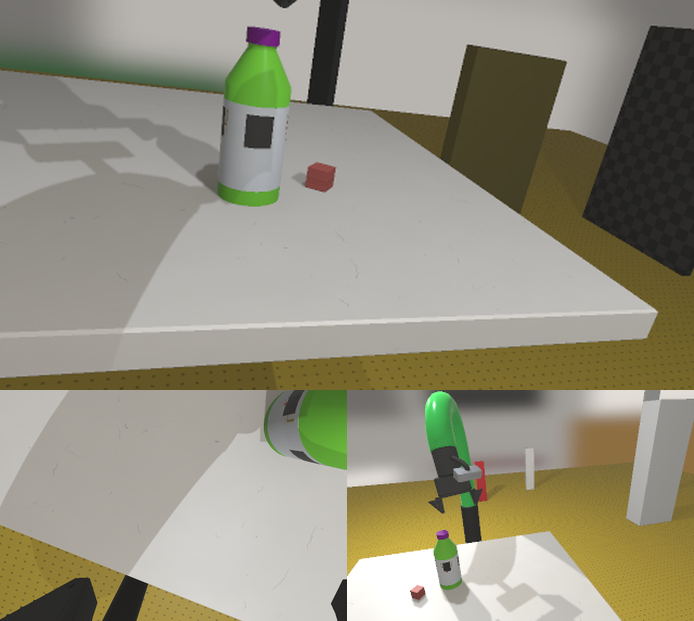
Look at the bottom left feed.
Moving straight along its axis, the tool tip reaches the level of the bottle after 0.076 meters.
Centering the tool tip on the bottle calls for a sideways translation of 0.065 meters right.
